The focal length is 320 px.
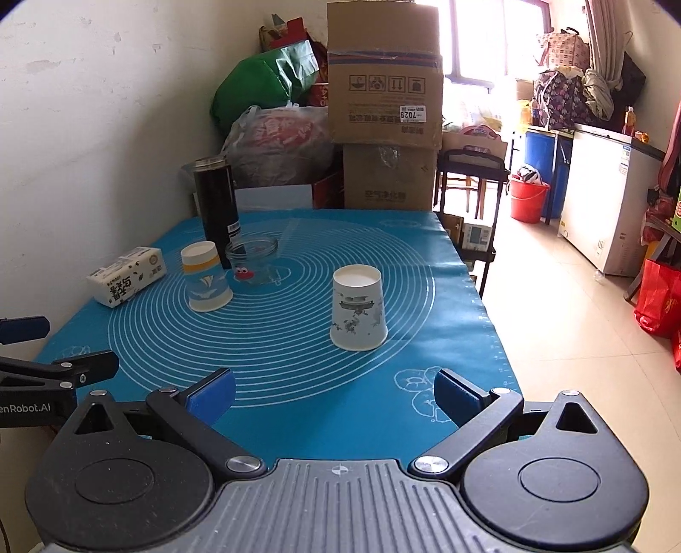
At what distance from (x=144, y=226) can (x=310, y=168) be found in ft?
1.511

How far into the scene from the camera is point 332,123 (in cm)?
64.4

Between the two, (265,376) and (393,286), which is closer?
(265,376)

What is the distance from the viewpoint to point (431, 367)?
32.1cm

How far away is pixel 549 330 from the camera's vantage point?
3.408 feet

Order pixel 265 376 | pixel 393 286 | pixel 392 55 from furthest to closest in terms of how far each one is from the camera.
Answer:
1. pixel 392 55
2. pixel 393 286
3. pixel 265 376

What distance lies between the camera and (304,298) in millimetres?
444

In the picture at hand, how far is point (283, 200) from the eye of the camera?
77.1 cm

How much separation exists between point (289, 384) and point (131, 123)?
67.6 centimetres

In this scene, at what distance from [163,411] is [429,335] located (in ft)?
1.079

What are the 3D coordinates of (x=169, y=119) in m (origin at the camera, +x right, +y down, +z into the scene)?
(-0.458, -0.477, 0.657)

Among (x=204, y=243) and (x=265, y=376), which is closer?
(x=265, y=376)

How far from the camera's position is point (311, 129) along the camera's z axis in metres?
0.775

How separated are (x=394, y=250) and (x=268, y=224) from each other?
307 millimetres

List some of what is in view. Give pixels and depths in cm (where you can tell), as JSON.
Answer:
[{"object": "window", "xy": [481, 38]}, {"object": "pale tiled floor", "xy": [566, 340], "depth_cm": 97.7}, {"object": "red bucket", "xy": [528, 199], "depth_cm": 191.0}, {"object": "white paper cup", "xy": [357, 306], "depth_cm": 32.5}, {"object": "white freezer", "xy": [613, 191]}]

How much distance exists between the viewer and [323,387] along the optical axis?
1.003 ft

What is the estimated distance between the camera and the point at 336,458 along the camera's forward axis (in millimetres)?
238

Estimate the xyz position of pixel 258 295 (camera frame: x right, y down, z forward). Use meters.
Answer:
(-0.121, -0.004, 0.454)
